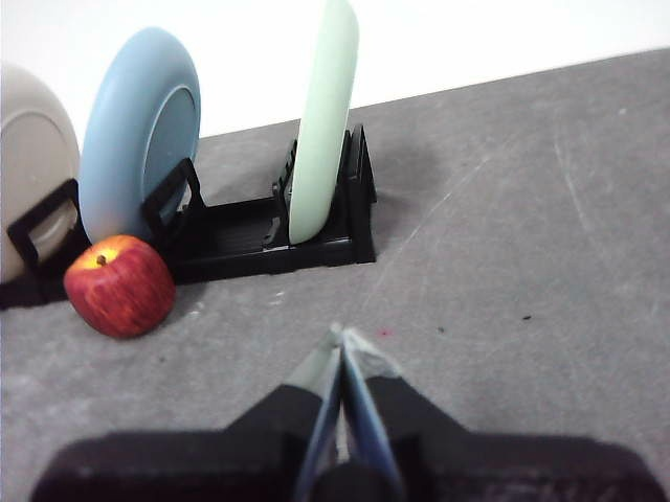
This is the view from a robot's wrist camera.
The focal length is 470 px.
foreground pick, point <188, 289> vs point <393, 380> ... point <393, 380>
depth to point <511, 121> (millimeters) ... 562
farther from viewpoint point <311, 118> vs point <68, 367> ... point <68, 367>
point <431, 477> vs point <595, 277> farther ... point <595, 277>
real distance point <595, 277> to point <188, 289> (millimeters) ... 312
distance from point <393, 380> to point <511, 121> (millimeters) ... 531
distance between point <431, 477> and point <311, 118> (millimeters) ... 271
